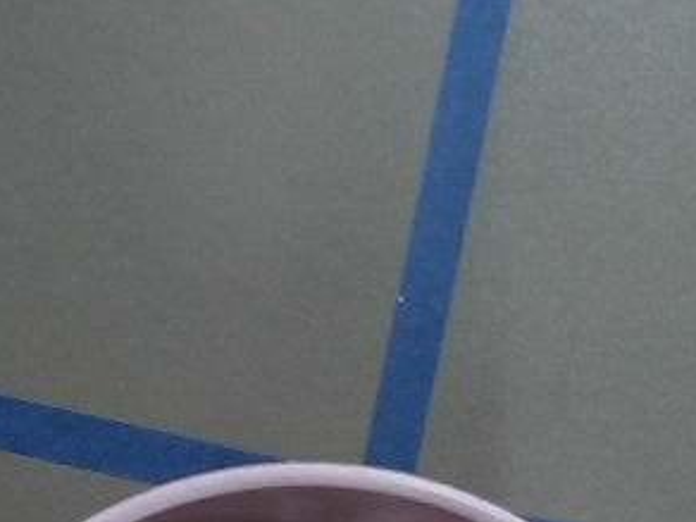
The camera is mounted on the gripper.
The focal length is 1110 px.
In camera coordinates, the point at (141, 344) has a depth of 20.2 centimeters.
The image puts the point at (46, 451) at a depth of 19.8 centimeters.
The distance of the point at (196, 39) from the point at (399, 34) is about 3.8 centimeters.
